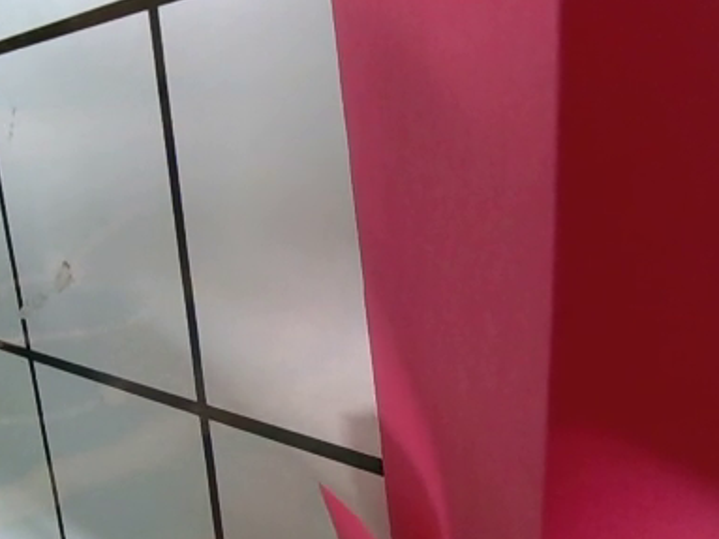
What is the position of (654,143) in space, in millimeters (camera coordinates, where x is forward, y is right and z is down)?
(100, 39, -17)

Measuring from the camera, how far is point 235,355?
0.577 feet

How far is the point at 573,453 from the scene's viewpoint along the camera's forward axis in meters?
0.114

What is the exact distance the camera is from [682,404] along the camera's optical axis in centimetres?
10.4

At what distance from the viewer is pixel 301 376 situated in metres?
0.162

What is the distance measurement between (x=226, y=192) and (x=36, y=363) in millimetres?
129

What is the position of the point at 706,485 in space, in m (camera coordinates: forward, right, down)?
(0.104, 0.049, 0.030)

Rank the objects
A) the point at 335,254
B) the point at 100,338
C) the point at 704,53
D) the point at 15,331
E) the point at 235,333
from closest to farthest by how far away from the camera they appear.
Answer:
the point at 704,53, the point at 335,254, the point at 235,333, the point at 100,338, the point at 15,331

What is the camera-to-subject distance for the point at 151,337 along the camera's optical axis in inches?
7.85

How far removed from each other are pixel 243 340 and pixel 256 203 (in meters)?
0.034

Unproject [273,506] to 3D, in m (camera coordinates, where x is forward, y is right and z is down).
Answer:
(0.178, -0.021, 0.058)

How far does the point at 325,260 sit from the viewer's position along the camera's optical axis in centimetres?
15.0

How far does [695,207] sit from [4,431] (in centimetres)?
27.3

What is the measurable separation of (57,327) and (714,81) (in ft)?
0.673

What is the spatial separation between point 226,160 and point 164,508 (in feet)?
0.362

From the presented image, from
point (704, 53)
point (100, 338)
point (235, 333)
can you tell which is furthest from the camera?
point (100, 338)

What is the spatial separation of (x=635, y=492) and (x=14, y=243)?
0.212 meters

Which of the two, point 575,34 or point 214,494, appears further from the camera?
point 214,494

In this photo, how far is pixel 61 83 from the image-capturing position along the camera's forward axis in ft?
0.674

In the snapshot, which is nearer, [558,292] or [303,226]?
[558,292]

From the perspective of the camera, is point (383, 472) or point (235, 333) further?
point (235, 333)

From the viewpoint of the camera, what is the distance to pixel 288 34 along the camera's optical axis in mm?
145

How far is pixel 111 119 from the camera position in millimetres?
192
